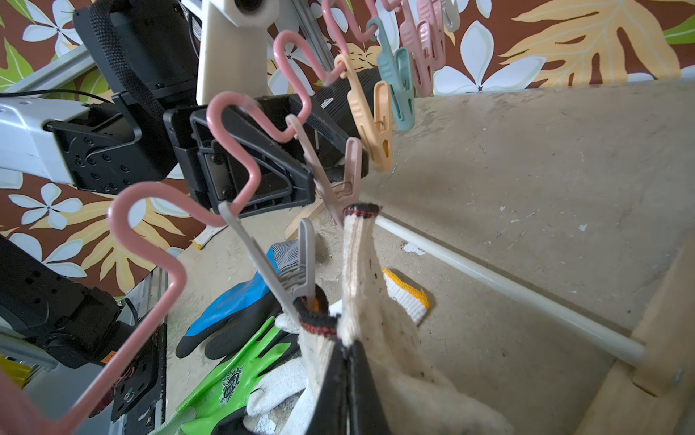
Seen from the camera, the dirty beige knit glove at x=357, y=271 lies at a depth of 4.3 inches.
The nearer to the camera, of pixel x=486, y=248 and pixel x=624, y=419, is pixel x=624, y=419.
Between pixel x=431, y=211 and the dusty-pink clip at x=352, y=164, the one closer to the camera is the dusty-pink clip at x=352, y=164.
